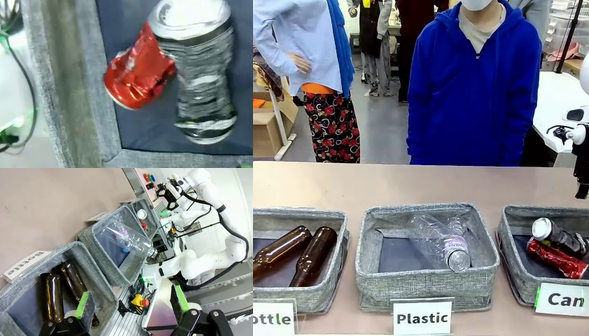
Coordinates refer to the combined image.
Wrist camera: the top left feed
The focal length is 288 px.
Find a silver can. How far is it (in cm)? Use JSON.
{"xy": [197, 66], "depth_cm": 24.1}
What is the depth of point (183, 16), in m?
0.21
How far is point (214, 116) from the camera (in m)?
0.27
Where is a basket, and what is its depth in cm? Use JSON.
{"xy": [59, 66], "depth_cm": 26.7}
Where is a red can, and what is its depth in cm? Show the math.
Position in the image: (139, 70)
Edge pixels: (115, 100), (159, 50)
Size in pixels = √((159 - 115)² + (100 - 50)²) = 67 px
True size ≈ 6.0 cm
Depth = focal length × true size / size in pixels = 288 × 6.0 / 67 = 25.8 cm
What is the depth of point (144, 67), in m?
0.25
